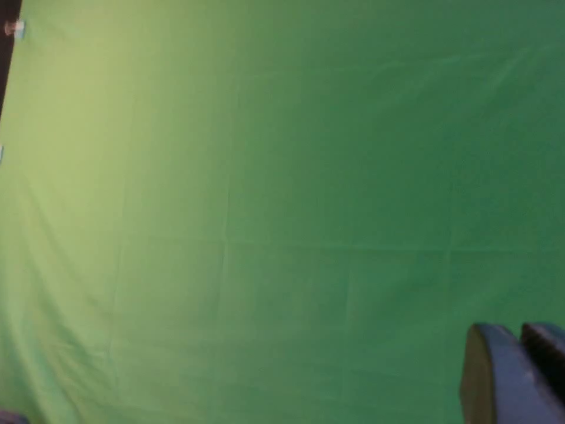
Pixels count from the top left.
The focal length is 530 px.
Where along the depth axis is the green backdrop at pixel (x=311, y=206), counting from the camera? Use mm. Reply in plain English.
From the viewpoint of this photo, the green backdrop at pixel (x=311, y=206) is 768 mm away.
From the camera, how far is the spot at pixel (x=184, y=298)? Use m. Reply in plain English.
The spot at pixel (x=184, y=298) appears at a camera distance of 0.840 m.
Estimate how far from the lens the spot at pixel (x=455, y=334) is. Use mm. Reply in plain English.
Along the camera's viewing axis, the spot at pixel (x=455, y=334) is 661 mm out.
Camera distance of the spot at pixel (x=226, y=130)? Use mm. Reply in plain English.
Looking through the camera, the spot at pixel (x=226, y=130) is about 846 mm away.
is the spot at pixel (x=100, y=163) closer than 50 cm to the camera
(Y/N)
N
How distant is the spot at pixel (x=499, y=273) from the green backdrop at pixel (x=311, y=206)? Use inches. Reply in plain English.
A string stretched from the green backdrop at pixel (x=311, y=206) to the spot at pixel (x=499, y=273) would measure 10.7 in.
